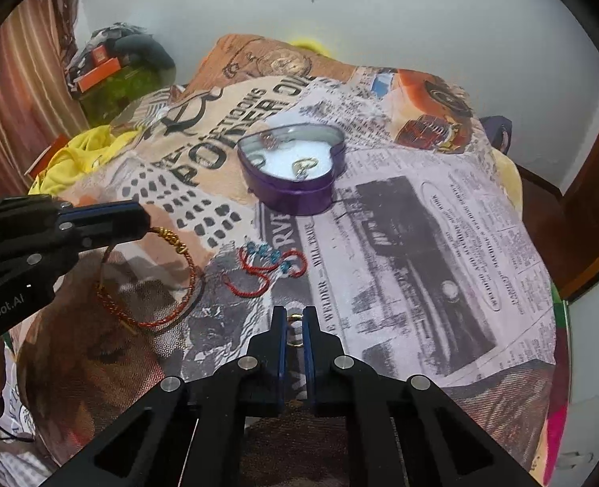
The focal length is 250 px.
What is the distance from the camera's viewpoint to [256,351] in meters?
0.084

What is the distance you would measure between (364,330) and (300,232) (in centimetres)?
8.2

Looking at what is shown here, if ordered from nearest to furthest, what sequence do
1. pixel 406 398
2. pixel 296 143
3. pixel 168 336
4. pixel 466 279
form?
pixel 406 398 < pixel 168 336 < pixel 466 279 < pixel 296 143

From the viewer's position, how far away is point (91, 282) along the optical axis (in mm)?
118

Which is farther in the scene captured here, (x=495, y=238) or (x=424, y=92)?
(x=424, y=92)

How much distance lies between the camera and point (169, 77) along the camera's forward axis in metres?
1.268

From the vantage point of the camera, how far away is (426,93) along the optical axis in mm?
464

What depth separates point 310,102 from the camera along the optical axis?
0.283m

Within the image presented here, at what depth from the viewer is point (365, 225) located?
179 mm

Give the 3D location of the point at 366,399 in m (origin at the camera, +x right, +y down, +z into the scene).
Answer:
(0.020, 0.044, 0.058)

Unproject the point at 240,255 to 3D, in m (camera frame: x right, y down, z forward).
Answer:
(-0.041, 0.008, 0.167)

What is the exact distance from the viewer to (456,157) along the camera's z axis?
0.261 metres

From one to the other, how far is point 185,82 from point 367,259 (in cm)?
180.9

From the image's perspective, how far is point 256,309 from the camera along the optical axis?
141 millimetres

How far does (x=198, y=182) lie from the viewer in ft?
0.713

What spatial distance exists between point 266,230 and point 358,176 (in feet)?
0.338

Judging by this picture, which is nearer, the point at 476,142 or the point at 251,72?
the point at 476,142

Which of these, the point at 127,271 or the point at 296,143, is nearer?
the point at 127,271

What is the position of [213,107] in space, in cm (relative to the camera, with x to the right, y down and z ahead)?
(-11.7, -18.9, 29.0)

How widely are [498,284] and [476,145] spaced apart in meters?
0.281

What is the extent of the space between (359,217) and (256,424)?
15.6 centimetres

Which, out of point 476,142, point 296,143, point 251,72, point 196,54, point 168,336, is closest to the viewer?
point 168,336

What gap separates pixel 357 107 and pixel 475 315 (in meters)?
0.291
